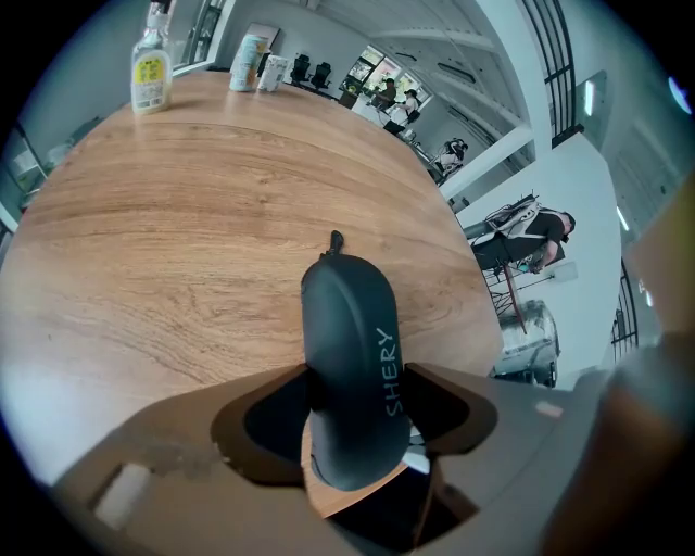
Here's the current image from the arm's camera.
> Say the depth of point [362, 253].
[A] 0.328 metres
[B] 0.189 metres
B
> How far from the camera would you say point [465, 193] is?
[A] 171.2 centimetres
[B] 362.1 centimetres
B
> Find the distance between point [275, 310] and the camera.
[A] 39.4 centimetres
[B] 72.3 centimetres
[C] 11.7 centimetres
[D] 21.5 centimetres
C
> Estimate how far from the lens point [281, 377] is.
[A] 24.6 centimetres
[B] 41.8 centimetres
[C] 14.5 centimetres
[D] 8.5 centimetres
D
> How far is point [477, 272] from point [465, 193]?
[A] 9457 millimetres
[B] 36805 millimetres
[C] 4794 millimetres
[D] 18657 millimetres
C
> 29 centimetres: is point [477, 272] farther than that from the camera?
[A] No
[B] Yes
B
